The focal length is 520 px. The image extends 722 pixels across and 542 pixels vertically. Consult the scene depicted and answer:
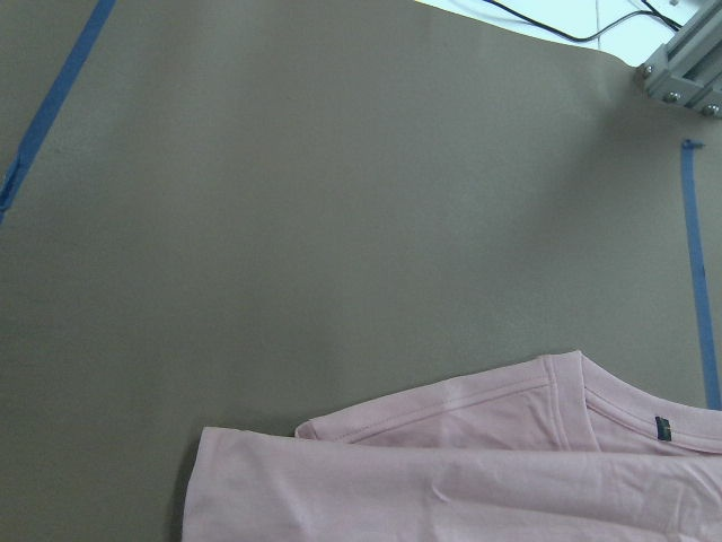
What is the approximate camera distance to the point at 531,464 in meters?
0.263

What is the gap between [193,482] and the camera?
228 millimetres

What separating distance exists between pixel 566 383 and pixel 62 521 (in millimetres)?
248

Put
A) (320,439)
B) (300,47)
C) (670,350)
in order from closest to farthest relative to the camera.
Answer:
(320,439) < (670,350) < (300,47)

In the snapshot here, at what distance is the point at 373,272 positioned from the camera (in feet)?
0.935

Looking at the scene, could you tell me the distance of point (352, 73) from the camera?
1.111ft

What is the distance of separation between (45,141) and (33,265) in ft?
0.235

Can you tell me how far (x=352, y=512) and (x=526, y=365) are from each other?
0.119m

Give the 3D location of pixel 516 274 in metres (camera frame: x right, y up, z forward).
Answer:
(0.090, -0.001, 0.305)

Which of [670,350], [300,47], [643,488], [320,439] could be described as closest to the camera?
[320,439]

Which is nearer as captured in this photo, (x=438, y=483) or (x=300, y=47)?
(x=438, y=483)

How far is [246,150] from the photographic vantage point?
0.985ft

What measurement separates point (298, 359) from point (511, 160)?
0.619 ft

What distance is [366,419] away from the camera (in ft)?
0.835

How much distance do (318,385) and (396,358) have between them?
0.043m

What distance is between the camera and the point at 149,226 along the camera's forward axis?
27.0 cm

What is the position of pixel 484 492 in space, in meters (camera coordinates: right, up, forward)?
(0.059, -0.105, 0.252)

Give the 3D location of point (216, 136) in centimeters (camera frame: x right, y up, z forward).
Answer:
(-8.3, 7.9, 29.9)

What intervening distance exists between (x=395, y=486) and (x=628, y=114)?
307 mm

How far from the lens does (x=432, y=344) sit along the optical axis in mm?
277

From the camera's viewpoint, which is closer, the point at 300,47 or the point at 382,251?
the point at 382,251

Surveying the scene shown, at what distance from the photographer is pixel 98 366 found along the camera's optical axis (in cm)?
24.0

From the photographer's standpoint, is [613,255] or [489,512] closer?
[489,512]
